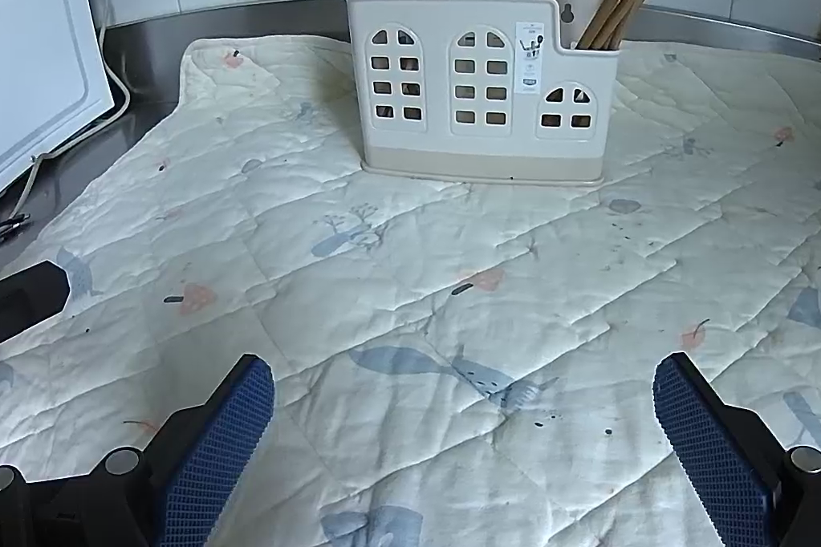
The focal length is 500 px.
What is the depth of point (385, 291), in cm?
28.0
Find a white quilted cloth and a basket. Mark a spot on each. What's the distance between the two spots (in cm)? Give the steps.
White quilted cloth: pixel (463, 519), depth ≈ 17.2 cm
Basket: pixel (472, 84), depth ≈ 33.3 cm
Gap across the image ≈ 21.4 cm
Depth gap = 33.3 - 17.2 = 16.1 cm
Distance = √(gap across the image² + depth gap²) = √(21.4² + 16.1²) = 26.8 cm
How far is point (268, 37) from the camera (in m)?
0.50
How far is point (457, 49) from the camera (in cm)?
31.9
